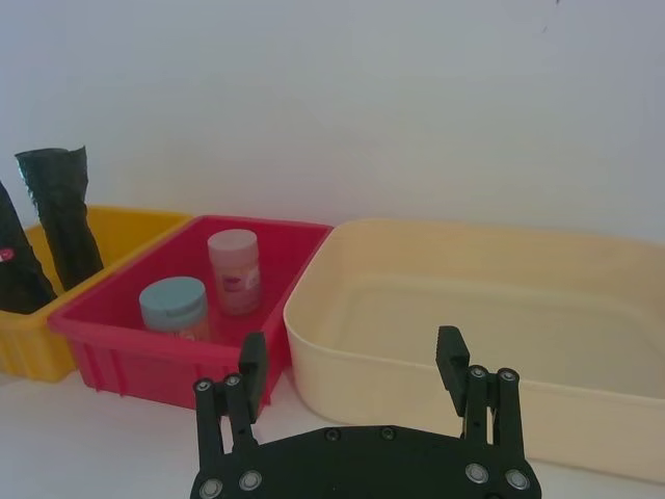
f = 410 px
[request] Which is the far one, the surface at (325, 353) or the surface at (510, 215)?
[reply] The surface at (510, 215).
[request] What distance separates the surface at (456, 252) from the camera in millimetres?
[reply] 452 millimetres.
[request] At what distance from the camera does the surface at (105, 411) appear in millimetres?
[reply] 321 millimetres.
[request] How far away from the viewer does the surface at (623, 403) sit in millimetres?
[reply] 224 millimetres.
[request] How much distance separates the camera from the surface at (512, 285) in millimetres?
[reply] 445 millimetres.
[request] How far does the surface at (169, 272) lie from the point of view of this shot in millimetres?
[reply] 445 millimetres.
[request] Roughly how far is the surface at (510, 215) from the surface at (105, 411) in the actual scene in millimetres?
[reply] 437 millimetres.
